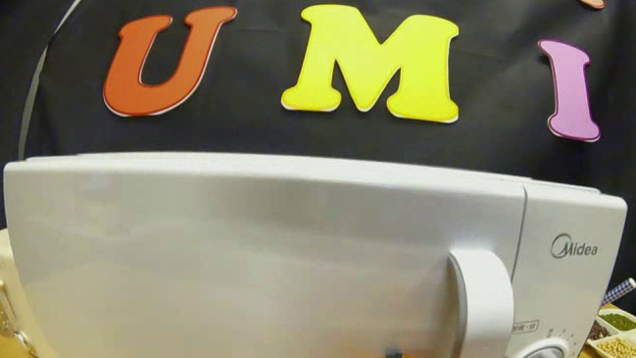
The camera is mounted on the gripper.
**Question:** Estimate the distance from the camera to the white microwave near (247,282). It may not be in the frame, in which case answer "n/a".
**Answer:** 0.114 m

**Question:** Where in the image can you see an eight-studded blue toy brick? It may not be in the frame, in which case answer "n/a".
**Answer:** n/a

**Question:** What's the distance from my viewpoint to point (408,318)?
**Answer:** 0.108 m

